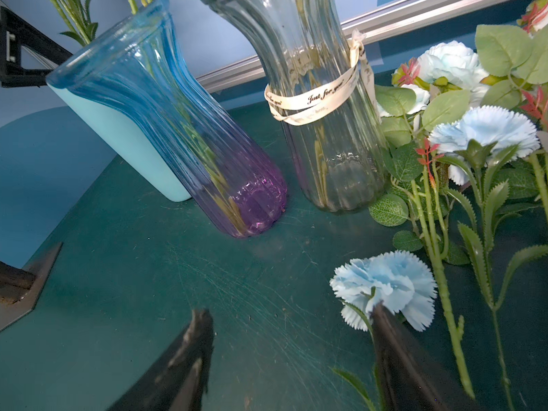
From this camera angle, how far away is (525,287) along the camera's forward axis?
16.1 centimetres

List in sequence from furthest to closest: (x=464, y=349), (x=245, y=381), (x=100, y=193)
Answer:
(x=100, y=193) → (x=245, y=381) → (x=464, y=349)

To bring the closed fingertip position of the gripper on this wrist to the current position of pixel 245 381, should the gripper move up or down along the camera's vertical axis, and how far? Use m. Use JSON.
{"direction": "down", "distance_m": 0.101}

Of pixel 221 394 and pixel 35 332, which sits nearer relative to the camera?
pixel 221 394

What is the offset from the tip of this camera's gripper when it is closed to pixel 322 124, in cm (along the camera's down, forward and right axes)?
(-10.8, 8.6, 3.4)

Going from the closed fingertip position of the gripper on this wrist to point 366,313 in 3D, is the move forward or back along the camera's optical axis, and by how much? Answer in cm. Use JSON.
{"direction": "forward", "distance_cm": 7.9}

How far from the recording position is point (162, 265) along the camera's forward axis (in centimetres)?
35.1

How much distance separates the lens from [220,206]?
264mm

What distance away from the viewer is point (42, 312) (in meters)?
0.42

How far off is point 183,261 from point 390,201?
0.28 m

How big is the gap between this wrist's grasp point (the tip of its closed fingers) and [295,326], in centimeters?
13.9

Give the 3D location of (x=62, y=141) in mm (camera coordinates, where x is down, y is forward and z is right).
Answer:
(-166, 667, -587)

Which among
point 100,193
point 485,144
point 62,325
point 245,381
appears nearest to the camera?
point 485,144

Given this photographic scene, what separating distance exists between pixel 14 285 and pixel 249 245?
51.2 cm

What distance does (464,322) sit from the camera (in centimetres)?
16.7

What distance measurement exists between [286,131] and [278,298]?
15.8 centimetres

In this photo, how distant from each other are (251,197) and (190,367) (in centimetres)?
19.5

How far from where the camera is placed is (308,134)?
0.634 feet

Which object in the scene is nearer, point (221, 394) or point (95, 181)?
point (221, 394)

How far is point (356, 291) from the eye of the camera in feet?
0.58

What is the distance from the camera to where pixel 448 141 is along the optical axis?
19.5 cm

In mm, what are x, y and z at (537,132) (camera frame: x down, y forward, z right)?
(-56, 175, 218)

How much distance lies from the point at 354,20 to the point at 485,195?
0.29 metres

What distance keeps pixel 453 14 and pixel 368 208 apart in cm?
26.1

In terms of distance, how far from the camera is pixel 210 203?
0.856 ft

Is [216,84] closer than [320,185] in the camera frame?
No

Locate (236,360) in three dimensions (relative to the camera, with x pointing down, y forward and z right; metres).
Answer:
(0.138, 0.229, -0.035)
